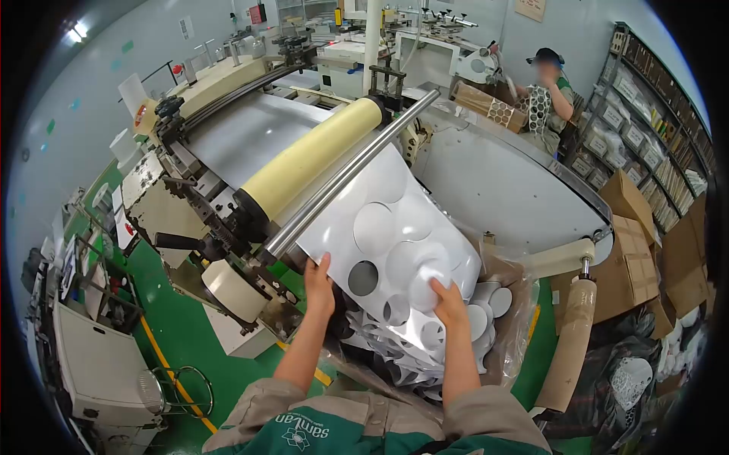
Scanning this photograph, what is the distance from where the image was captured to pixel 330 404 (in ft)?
0.817

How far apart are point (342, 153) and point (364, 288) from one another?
1.623ft

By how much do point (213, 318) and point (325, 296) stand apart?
102.9 cm

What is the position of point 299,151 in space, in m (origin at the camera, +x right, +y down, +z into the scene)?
(-0.120, -0.141, 0.398)

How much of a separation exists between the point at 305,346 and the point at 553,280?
5.995 feet

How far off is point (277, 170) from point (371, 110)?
0.269 meters

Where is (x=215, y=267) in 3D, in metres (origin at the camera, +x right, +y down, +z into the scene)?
(-0.298, 0.076, 0.391)

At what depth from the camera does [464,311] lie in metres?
0.419

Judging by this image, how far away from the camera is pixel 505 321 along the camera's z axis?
0.672m

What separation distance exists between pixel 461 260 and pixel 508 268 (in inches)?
8.32

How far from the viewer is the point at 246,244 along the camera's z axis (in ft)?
1.182

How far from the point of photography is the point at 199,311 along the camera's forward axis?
1.508m

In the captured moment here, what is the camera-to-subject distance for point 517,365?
1.612 feet

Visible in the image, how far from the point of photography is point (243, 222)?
356 millimetres

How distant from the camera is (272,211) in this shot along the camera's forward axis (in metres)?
0.381

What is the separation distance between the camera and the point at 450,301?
435 mm

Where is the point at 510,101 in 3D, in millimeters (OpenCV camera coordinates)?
(1189, -1053, 1433)

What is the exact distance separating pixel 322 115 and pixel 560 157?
8.228 feet
